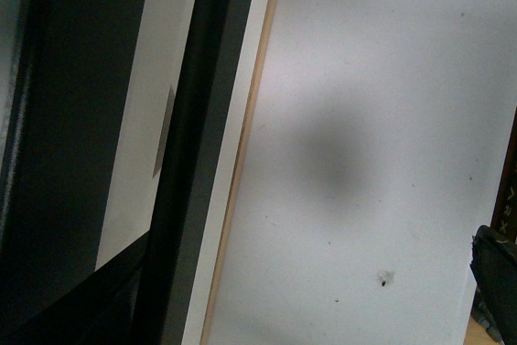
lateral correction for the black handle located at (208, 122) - left
